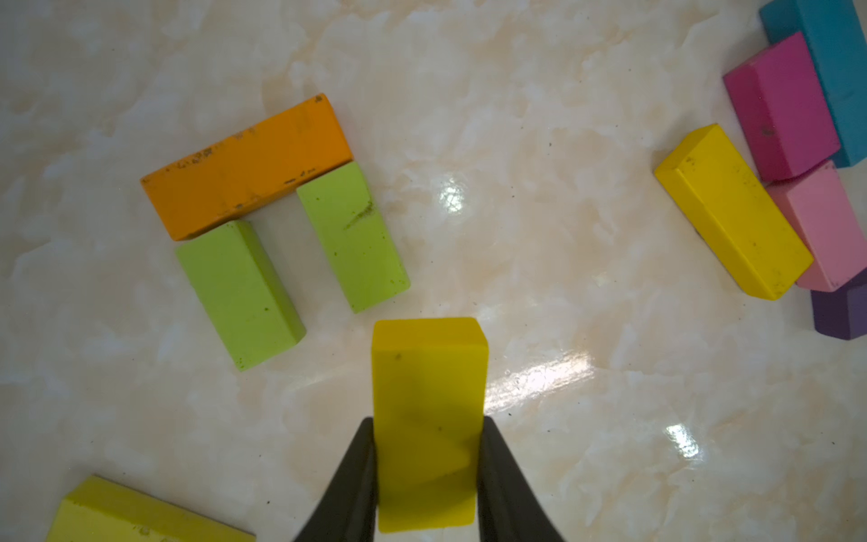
Query: How much does the orange block at pixel x=248, y=170 measure along its longest side in cm?
Result: 8.6 centimeters.
Query: If I'm looking through this camera, how far away is the yellow block at pixel x=706, y=175 in cm?
Result: 15.0 centimeters.
Query: Range to the orange block at pixel x=248, y=170 in cm?
Result: 13.3 centimeters.
